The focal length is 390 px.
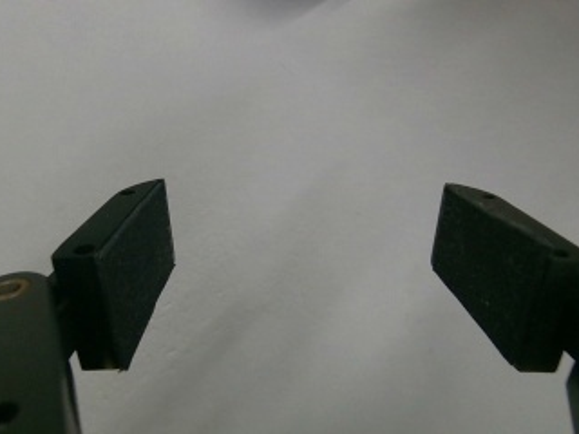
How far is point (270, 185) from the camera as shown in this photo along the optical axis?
0.18 metres

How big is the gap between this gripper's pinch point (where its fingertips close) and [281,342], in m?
0.07

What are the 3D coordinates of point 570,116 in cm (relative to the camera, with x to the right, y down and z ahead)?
(14.8, -5.3, 21.0)

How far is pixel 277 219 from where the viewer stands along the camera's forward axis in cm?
17.4

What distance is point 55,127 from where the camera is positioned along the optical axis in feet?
0.61

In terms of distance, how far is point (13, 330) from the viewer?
0.199 feet

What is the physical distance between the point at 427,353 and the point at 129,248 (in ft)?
0.41

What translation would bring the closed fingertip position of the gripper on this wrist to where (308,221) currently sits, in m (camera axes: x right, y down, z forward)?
(0.007, 0.007, 0.067)

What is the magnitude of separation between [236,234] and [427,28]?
16.7cm

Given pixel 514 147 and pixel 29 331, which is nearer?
pixel 29 331

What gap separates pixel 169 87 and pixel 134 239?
0.14m

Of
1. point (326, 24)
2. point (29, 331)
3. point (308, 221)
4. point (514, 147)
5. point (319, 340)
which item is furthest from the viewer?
point (326, 24)

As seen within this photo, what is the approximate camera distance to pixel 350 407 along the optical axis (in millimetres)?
146

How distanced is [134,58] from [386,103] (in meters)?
0.13

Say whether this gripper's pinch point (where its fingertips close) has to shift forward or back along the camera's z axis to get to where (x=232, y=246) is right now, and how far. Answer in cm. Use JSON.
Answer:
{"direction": "forward", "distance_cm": 6.0}

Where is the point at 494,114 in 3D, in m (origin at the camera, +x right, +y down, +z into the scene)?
(0.107, -0.053, 0.207)

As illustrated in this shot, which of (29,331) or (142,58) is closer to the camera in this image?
(29,331)

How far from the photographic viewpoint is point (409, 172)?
18.9 cm

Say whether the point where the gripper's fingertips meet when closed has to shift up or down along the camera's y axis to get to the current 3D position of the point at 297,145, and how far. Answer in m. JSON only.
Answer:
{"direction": "up", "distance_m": 0.030}

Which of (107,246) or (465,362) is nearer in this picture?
(107,246)

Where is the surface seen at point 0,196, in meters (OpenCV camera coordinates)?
(-0.128, -0.009, 0.169)

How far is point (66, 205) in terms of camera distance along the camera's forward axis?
0.17 m

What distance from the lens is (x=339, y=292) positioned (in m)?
0.16

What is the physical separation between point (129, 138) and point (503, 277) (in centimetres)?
16.6

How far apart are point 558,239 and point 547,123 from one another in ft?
0.53

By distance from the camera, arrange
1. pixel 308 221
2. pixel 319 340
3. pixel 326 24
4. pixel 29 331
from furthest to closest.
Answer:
1. pixel 326 24
2. pixel 308 221
3. pixel 319 340
4. pixel 29 331

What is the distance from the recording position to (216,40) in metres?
0.21
